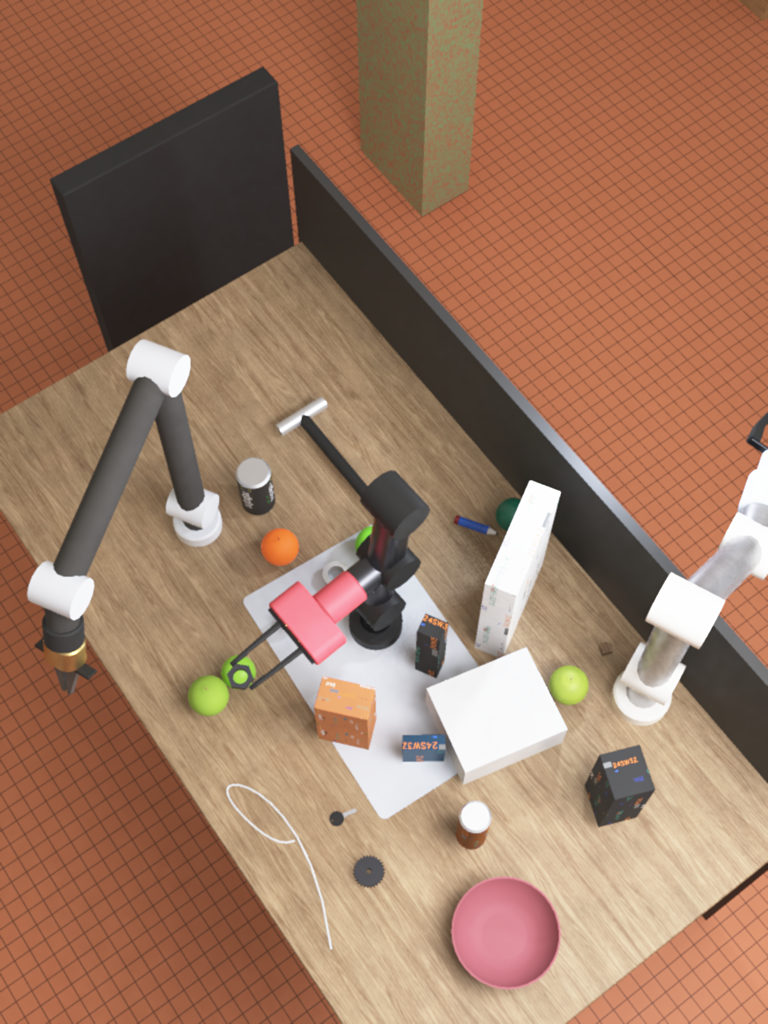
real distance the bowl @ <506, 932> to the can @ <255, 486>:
91 centimeters.
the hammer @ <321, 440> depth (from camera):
266 centimeters.
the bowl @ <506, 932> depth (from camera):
226 centimeters.
